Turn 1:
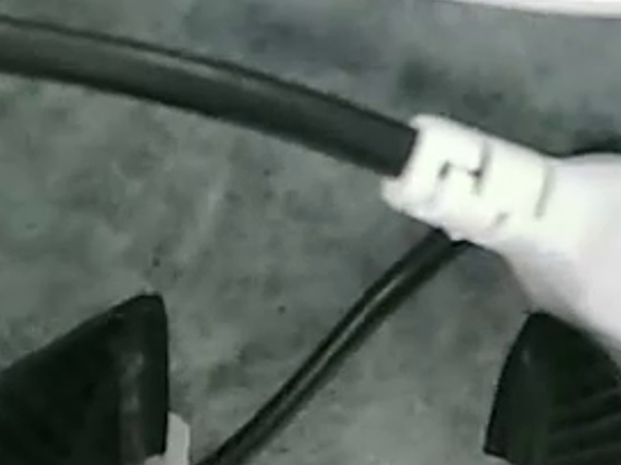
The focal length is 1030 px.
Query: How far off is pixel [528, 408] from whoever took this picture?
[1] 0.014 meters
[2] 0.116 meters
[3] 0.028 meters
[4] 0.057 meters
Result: 2
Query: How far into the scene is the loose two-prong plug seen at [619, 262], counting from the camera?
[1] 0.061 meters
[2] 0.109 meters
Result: 2
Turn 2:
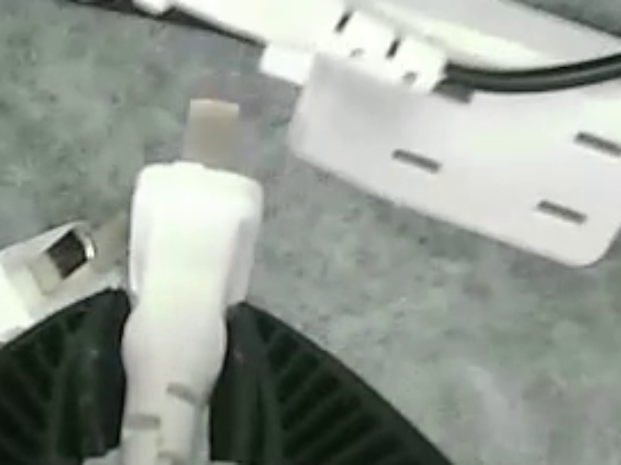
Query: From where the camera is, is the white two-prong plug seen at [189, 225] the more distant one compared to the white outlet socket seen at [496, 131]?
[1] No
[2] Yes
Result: 1
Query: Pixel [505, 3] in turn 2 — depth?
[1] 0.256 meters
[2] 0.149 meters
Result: 2
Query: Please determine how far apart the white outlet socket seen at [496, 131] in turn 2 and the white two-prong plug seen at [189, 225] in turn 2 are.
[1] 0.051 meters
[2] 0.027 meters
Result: 1
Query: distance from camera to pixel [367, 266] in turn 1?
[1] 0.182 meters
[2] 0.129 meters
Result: 2
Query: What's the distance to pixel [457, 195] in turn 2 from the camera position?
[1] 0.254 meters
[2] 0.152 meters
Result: 2
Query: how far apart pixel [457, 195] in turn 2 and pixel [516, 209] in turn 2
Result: 0.009 meters
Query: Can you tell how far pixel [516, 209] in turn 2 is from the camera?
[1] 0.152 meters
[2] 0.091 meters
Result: 1
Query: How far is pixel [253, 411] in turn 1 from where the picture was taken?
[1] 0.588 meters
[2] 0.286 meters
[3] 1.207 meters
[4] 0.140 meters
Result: 4
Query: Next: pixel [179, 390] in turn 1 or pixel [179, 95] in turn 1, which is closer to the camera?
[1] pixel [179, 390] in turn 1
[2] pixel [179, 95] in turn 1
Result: 2
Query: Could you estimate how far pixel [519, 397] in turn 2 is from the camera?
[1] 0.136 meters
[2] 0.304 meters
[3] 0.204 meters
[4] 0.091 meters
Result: 3
